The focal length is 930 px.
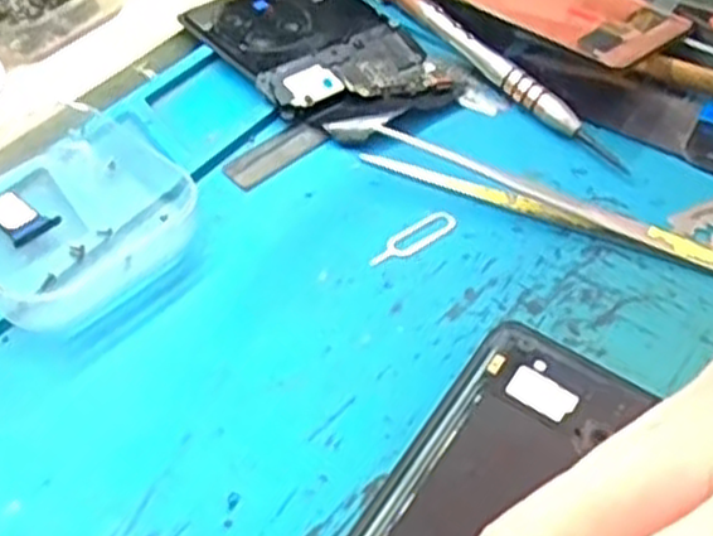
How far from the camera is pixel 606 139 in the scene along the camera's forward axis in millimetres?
314

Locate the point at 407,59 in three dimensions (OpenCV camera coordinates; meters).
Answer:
(0.018, -0.074, 0.333)

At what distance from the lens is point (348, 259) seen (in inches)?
10.55

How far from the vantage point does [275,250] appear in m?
0.27

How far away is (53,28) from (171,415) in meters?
0.17

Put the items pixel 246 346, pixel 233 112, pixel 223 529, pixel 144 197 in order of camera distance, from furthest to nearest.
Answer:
pixel 233 112 > pixel 144 197 > pixel 246 346 > pixel 223 529

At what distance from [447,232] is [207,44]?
112 millimetres

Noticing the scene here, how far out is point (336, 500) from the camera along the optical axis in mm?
216

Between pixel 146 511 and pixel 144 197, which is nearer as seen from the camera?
pixel 146 511

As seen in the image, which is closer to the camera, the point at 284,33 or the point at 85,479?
the point at 85,479

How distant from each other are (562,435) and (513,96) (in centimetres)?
13.9

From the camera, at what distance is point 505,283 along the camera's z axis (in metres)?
0.27

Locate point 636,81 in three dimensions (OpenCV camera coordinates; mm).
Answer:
(101, -67, 340)

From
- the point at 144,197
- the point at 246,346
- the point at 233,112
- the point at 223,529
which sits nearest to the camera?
the point at 223,529

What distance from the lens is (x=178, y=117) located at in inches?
11.75

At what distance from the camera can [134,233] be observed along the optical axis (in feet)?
0.85

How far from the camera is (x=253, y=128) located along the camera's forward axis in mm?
298

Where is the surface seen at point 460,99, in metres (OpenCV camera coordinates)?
(0.036, -0.058, 0.325)

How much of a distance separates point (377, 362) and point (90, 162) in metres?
0.11

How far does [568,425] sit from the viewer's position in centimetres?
22.9

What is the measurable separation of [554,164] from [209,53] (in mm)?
123

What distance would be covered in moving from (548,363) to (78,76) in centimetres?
18.8

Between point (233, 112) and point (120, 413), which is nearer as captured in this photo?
point (120, 413)
